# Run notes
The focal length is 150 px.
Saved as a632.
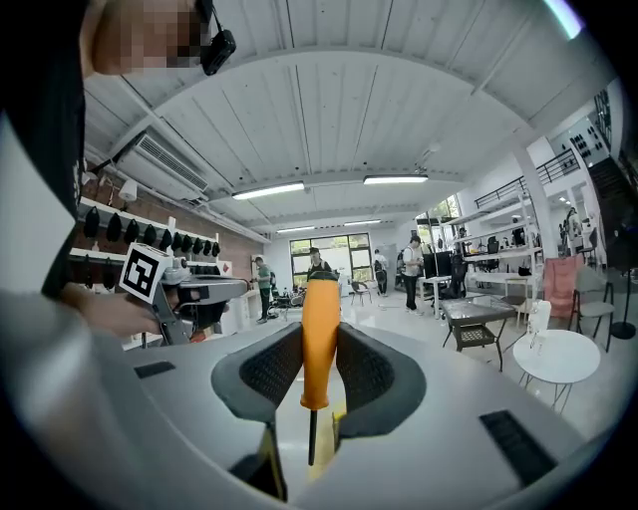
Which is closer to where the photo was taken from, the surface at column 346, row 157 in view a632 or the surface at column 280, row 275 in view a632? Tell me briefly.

The surface at column 346, row 157 in view a632 is nearer.

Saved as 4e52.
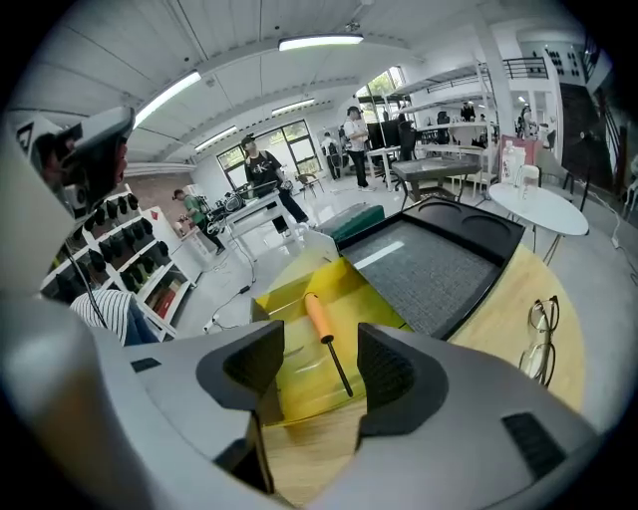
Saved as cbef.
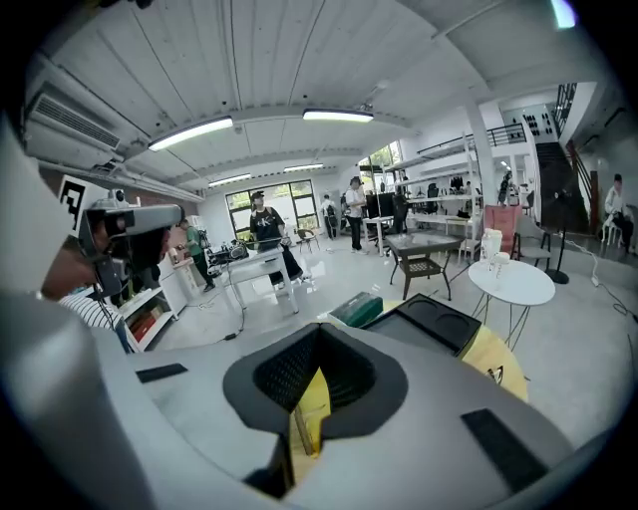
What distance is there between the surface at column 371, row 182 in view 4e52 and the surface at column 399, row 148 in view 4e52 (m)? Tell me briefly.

That's roughly 1.31 meters.

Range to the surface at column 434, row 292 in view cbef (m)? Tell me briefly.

About 1.56 meters.

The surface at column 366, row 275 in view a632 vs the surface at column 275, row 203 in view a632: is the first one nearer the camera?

No

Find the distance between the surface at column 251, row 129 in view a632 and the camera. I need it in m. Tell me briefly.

Estimated at 1.49 meters.

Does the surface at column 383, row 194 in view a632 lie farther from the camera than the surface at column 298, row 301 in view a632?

Yes

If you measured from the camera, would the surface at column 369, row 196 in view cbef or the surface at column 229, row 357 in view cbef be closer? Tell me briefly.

Closer: the surface at column 229, row 357 in view cbef

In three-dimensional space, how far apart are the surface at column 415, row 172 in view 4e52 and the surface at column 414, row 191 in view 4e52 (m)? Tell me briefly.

approx 0.19 meters

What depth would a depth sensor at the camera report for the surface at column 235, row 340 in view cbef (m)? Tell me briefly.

Looks like 1.42 meters.

